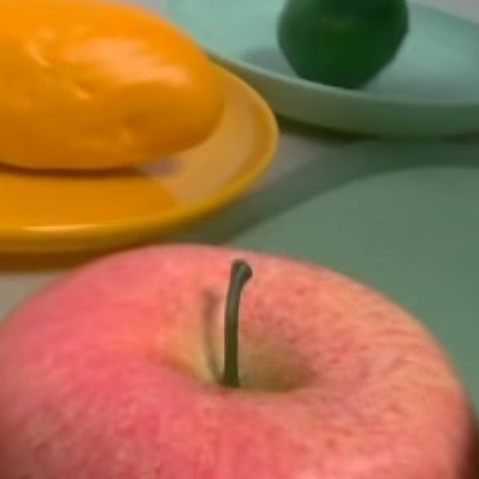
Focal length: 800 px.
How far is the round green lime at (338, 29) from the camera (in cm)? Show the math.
Actual size ≈ 6.1 cm
Endpoints: (275, 29), (409, 29)
Size in pixels = 409 − 275 = 134 px
Depth = focal length × actual size / size in pixels = 800 × 6.1 / 134 = 36.4 cm
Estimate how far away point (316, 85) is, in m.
0.324
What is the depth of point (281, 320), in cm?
11.2
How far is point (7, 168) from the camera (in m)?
0.279
